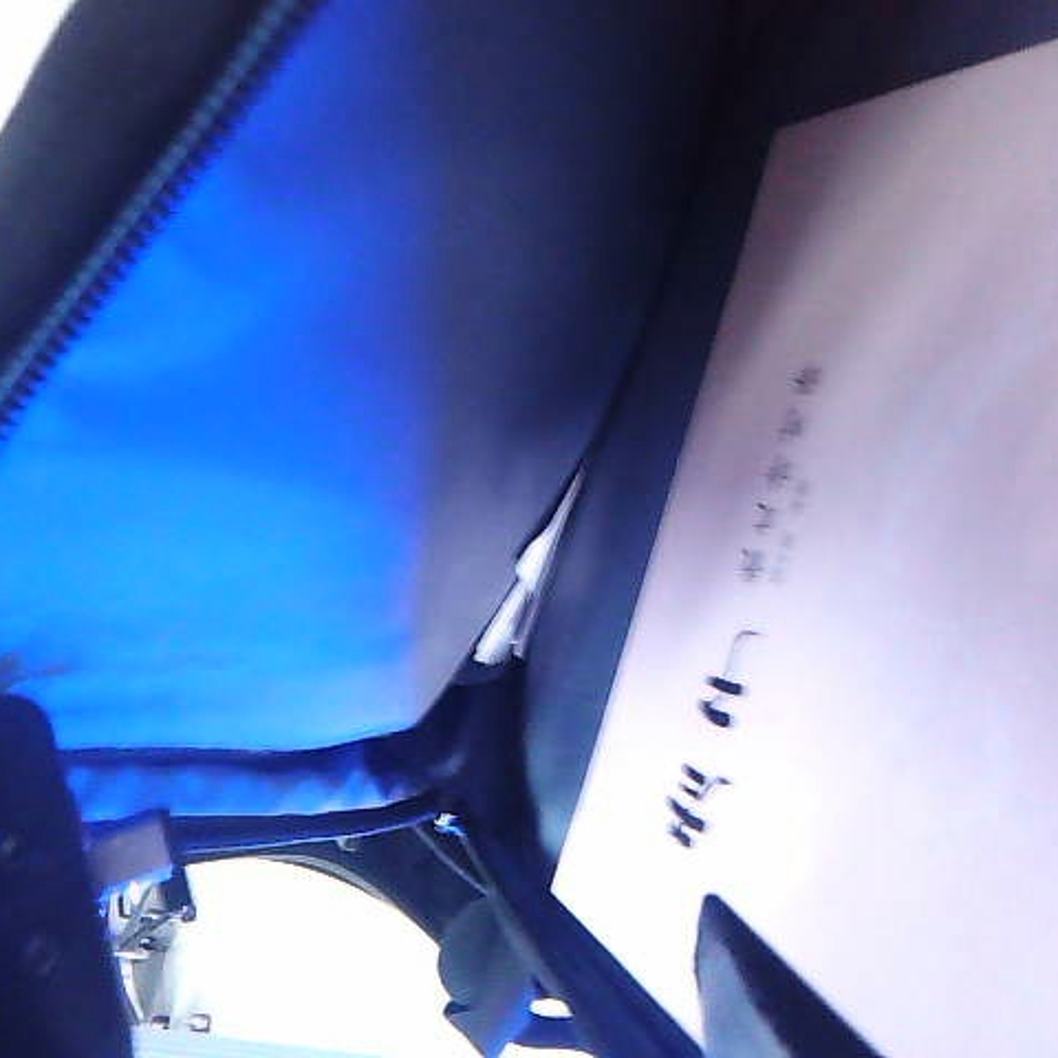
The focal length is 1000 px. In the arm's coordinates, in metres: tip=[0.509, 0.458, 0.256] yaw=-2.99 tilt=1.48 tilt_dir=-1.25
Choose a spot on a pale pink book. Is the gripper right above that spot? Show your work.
Pale pink book: at (887, 552)
Going straight down, the gripper lands at: (707, 1017)
Gap right in the image ≈ 0.008 m
Gap up in the image ≈ 0.095 m
Image right, in the arm's axes = (cos(yaw), sin(yaw)) = (cos(-2.99), sin(-2.99)) = (-0.989, -0.151)
Image up, in the arm's axes = (-sin(yaw), cos(yaw)) = (0.151, -0.989)
Move = gap right × image right + gap up × image up = 0.008 × (-0.989, -0.151) + 0.095 × (0.151, -0.989) = (0.006, -0.095) m
Target = tip + move = (0.509, 0.458) + (0.006, -0.095) = (0.515, 0.363) m
Length of the move = √(0.006² + (-0.095)²) = 0.095 m
Lined up (within 0.02 m)? 0.095 ≥ 0.02, so no
